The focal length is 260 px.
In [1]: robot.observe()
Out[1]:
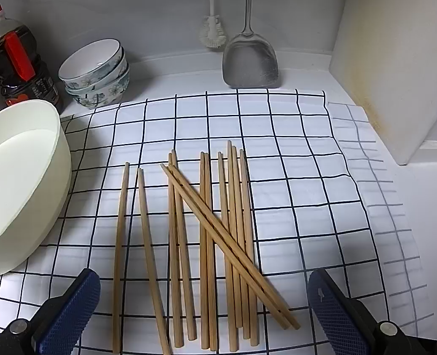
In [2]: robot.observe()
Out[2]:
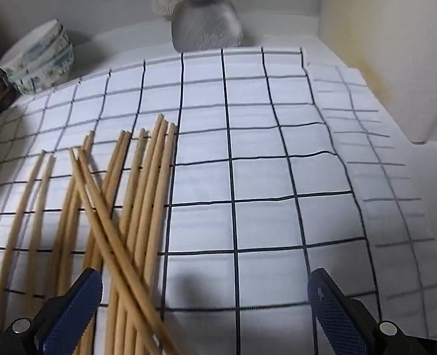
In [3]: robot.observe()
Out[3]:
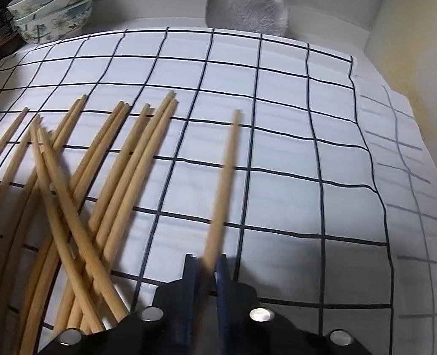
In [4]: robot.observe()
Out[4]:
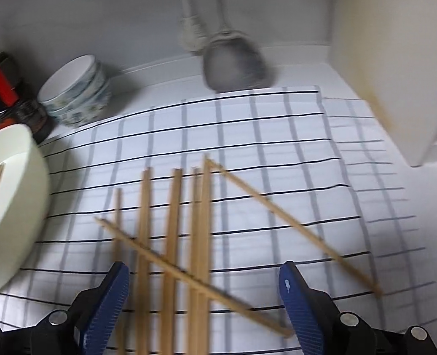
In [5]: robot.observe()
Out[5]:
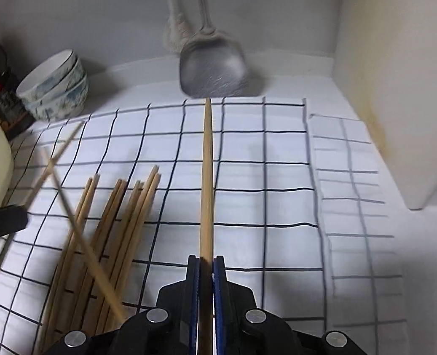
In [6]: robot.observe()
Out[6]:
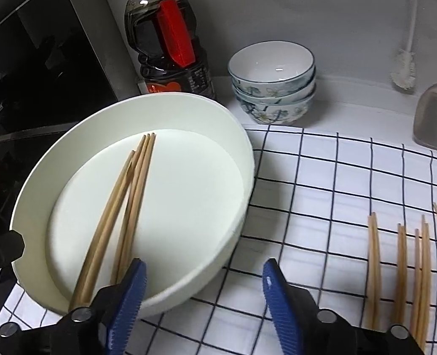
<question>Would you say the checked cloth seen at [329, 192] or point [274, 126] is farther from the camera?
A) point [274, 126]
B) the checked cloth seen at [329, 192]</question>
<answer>A)</answer>
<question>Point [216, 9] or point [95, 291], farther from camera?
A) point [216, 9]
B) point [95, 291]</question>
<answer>A)</answer>
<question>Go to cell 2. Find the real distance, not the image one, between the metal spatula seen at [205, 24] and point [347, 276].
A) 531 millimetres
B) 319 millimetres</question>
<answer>B)</answer>
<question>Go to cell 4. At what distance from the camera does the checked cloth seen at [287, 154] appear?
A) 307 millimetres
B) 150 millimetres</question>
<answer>A)</answer>
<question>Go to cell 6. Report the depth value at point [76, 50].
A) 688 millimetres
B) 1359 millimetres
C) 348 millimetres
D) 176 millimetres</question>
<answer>C)</answer>
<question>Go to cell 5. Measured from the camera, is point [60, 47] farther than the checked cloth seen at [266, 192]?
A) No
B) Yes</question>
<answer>B)</answer>
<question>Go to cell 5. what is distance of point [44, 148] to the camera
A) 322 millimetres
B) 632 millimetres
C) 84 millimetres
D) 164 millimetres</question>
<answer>A)</answer>
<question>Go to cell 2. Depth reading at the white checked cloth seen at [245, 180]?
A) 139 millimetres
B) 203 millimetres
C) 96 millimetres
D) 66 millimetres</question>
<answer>B)</answer>
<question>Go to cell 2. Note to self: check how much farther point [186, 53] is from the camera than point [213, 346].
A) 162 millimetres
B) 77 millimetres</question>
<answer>A)</answer>
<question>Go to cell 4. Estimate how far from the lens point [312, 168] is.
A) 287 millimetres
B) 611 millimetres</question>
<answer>A)</answer>
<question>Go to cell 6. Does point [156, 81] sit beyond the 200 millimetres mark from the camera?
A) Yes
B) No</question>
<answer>A)</answer>
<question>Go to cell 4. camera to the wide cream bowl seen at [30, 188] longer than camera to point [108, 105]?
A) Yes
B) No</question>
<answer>B)</answer>
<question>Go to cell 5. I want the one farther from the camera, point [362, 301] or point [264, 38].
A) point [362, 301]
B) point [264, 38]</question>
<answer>B)</answer>
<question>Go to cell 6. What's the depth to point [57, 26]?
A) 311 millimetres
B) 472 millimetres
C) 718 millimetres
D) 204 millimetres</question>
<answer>A)</answer>
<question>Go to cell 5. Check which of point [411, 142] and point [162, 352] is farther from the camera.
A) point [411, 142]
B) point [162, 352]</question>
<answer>A)</answer>
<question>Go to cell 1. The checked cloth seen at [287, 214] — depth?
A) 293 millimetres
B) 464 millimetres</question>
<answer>A)</answer>
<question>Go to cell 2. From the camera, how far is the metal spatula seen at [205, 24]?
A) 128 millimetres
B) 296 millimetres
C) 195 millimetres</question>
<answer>B)</answer>
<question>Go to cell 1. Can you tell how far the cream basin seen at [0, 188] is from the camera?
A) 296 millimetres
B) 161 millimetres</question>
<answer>A)</answer>
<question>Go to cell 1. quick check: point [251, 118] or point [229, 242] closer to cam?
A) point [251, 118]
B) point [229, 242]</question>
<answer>B)</answer>
